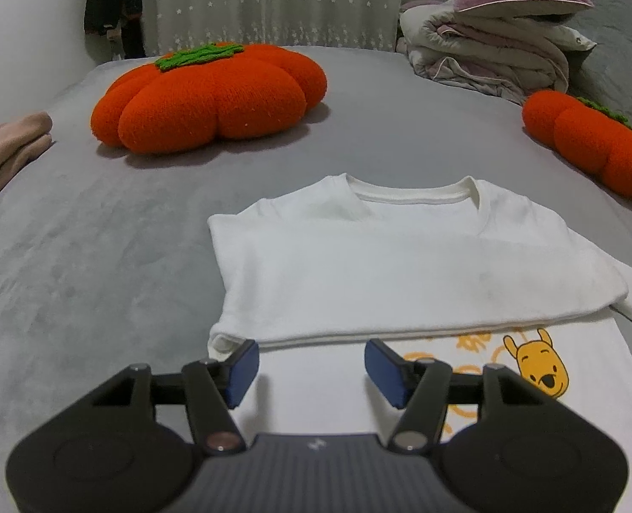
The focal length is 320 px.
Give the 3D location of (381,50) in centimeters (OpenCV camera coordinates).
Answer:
(45.7, -147.3, 187.7)

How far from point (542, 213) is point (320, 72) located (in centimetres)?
37.2

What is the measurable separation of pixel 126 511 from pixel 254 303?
6.62 inches

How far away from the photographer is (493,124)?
0.537 meters

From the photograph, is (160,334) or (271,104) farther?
(271,104)

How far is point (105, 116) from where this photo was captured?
34.0 centimetres

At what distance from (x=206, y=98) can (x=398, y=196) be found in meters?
0.250

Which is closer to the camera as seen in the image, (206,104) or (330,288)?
(330,288)

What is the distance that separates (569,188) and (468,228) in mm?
287

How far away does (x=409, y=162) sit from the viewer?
0.369 meters

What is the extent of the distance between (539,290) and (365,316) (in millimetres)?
156

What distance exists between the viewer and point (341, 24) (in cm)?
176.7

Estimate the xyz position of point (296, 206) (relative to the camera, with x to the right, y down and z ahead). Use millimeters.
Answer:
(-17, -44, 279)

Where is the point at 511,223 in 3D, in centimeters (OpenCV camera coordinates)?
(20.1, -3.6, 28.2)

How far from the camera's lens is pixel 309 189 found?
29.1 cm

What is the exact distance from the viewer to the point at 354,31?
1799mm

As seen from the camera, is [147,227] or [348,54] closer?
[147,227]

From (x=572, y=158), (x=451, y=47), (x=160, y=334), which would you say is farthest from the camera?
(x=451, y=47)

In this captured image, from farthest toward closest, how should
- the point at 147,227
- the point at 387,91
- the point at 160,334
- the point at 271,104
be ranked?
the point at 387,91 → the point at 271,104 → the point at 147,227 → the point at 160,334

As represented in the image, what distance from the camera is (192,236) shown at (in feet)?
0.850

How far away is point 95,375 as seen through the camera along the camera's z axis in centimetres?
16.2

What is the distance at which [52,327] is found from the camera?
0.182 m

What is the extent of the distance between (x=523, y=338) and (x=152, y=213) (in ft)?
1.127
